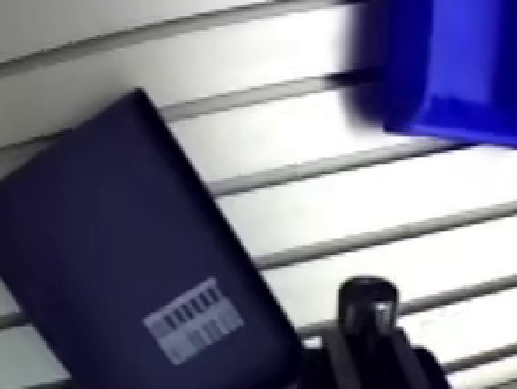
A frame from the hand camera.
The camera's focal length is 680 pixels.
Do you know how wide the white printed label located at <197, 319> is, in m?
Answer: about 0.049 m
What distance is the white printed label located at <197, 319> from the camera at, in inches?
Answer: about 16.1 in
